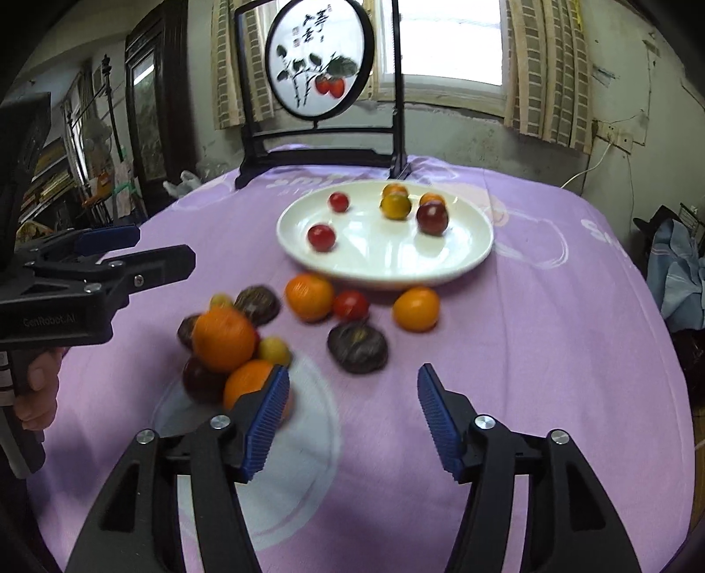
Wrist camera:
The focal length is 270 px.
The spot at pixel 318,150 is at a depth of 503 mm.
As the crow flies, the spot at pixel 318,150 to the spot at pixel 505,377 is 527 mm.
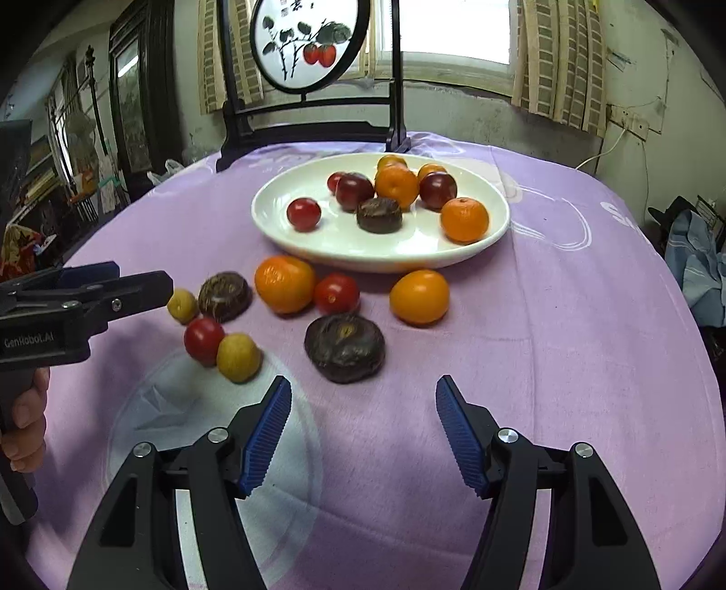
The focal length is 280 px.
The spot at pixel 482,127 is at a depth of 801 mm.
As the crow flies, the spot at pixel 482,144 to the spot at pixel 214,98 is 1072 mm.
